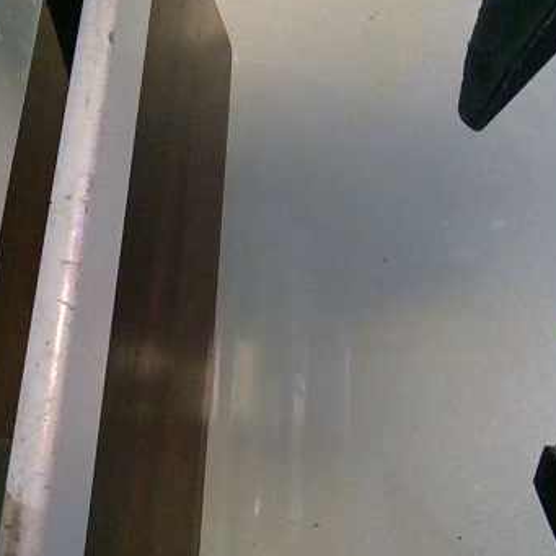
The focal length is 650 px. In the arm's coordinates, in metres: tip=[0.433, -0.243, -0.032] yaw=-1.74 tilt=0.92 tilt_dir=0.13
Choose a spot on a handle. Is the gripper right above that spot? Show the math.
Handle: at (75, 339)
Going straight down, the gripper lands at: (380, 522)
Offset right in the image ~ -0.024 m
Offset up in the image ~ 0.016 m
Image right, in the arm's axes = (cos(yaw), sin(yaw)) = (cos(-1.74), sin(-1.74)) = (-0.168, -0.986)
Image up, in the arm's axes = (-sin(yaw), cos(yaw)) = (0.986, -0.168)
Move = offset right * image right + offset up * image up = -0.024 * (-0.168, -0.986) + 0.016 * (0.986, -0.168) = (0.020, 0.021) m
Target = tip + move = (0.433, -0.243) + (0.020, 0.021) = (0.453, -0.222) m
Length of the move = sqrt(0.020**2 + 0.021**2) = 0.029 m
Lined up (within 0.02 m)? 0.029 >= 0.02, so no
